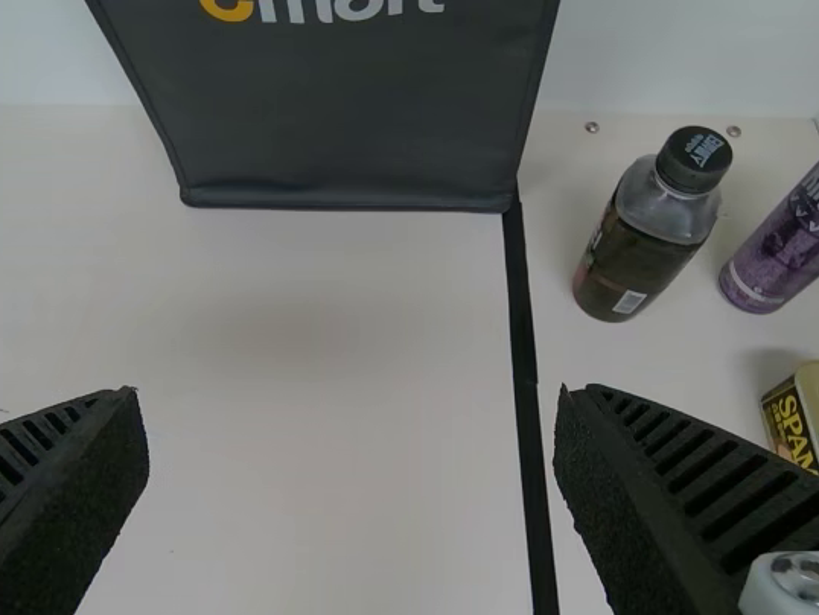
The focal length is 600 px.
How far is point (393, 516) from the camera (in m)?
0.428
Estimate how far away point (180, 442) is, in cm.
44.9
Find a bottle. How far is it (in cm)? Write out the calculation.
Position in the image: (661, 212)
Edge pixels: (609, 202), (699, 246)
Size in pixels = √((699 − 609)² + (246 − 202)²) = 100 px
Real size ≈ 6.5 cm
Distance from the camera = focal length × real size ÷ size in pixels = 600 × 6.5 ÷ 100 = 39.0 cm
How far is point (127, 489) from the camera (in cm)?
10.4
